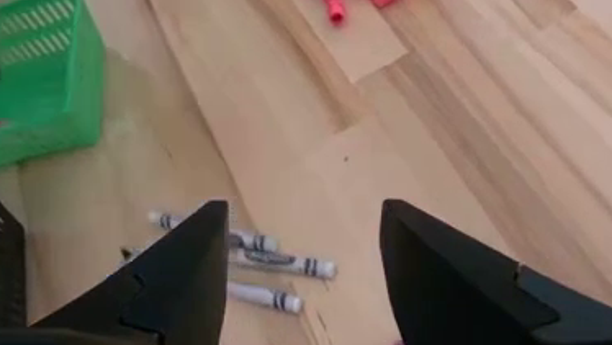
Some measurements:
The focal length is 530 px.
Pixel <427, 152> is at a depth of 30.6 cm.
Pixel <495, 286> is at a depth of 7.2 cm.
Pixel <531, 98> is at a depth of 30.7 cm.
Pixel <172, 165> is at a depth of 33.7 cm.
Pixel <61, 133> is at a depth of 32.7 cm.
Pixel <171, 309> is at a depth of 6.2 cm.
